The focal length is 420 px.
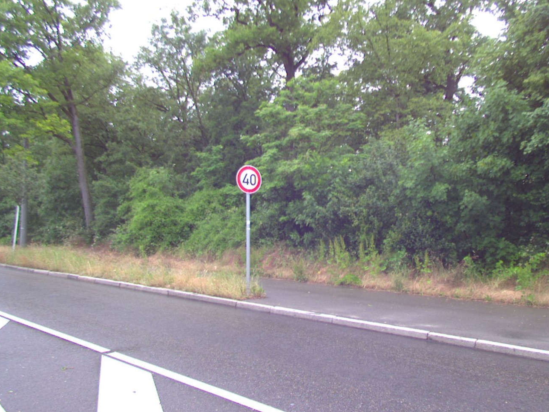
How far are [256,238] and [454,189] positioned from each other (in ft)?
27.3

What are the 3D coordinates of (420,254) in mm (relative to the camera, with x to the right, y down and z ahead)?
(4345, 1407, 12366)

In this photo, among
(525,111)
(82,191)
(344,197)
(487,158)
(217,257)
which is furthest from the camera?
(82,191)

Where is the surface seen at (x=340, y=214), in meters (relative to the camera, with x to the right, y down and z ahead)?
(2.13, 0.25, 13.43)

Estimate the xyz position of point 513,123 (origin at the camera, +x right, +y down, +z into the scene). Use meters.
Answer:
(6.00, -2.03, 10.35)

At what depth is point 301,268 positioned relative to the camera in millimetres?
12943

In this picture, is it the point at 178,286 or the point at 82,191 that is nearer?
the point at 178,286

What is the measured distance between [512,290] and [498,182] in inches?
118

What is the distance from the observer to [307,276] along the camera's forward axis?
13085mm

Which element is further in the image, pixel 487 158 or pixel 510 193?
pixel 487 158

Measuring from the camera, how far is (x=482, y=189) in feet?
36.3

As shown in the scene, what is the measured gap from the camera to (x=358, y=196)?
1463 cm

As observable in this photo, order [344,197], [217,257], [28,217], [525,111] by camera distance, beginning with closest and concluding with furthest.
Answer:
[525,111] → [344,197] → [217,257] → [28,217]

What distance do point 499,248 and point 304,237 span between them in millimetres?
6169

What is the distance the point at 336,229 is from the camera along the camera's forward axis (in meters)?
13.9

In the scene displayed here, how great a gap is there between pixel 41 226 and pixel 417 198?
32891 mm

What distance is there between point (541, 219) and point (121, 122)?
2444 centimetres

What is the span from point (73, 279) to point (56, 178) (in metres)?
21.4

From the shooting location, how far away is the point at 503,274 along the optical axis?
1034 centimetres

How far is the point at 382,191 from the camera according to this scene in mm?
12842

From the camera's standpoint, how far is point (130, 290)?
36.5ft

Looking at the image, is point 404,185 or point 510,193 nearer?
point 510,193

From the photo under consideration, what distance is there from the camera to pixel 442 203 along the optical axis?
469 inches
